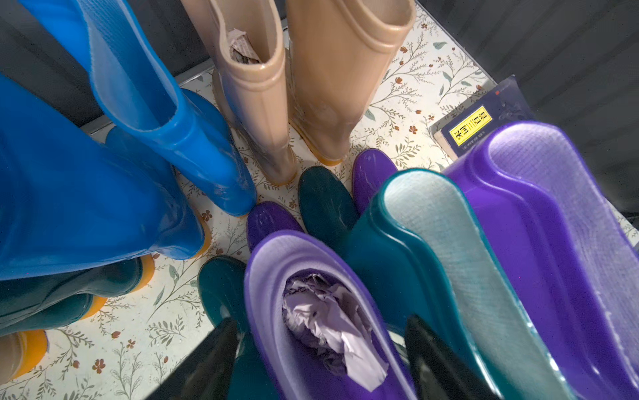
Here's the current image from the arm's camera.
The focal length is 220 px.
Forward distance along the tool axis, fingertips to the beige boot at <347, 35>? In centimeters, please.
Moving straight along its axis, the tool tip reaches the level of the beige boot at <347, 35> after 13.5 cm.
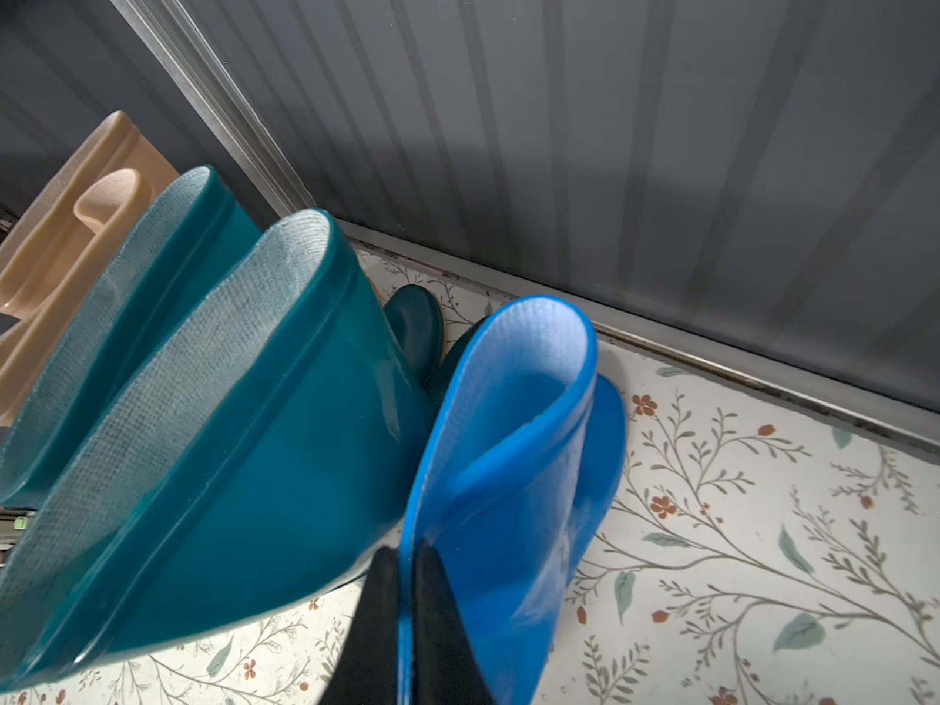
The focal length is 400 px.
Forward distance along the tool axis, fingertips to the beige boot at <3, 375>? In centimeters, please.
Moving straight along its axis, the tool tip reaches the level of the beige boot at <3, 375> after 10.4 cm.
